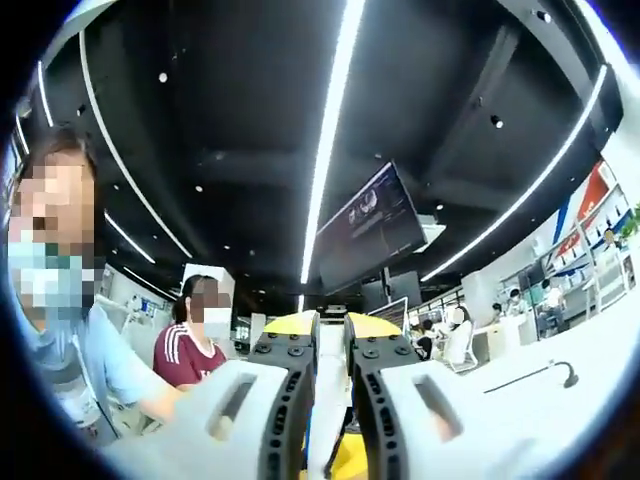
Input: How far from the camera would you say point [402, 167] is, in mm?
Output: 2834
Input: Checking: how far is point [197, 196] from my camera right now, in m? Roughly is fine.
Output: 3.17
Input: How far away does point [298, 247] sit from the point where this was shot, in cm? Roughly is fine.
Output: 433
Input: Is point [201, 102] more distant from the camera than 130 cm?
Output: yes
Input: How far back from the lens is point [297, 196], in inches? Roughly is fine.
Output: 128
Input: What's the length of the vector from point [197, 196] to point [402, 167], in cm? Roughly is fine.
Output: 337
